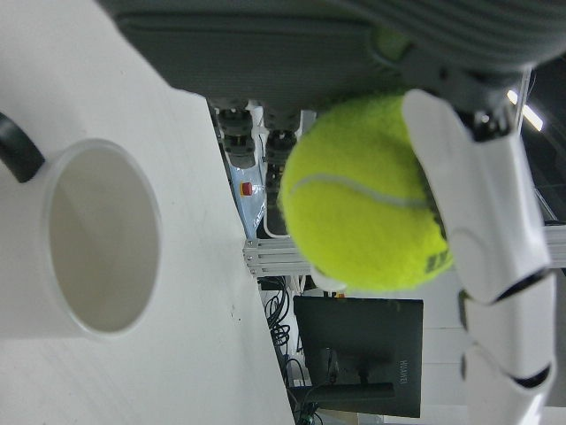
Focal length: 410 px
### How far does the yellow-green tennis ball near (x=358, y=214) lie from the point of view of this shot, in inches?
4.0

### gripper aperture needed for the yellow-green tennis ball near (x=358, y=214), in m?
0.038

